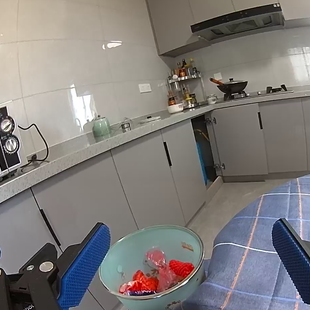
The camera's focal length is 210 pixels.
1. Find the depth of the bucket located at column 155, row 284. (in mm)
429
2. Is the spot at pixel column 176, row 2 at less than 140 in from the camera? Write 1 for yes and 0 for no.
1
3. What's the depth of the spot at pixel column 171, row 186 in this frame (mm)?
1244
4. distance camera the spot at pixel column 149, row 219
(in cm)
105.7
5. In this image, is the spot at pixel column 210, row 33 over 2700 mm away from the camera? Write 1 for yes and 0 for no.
0
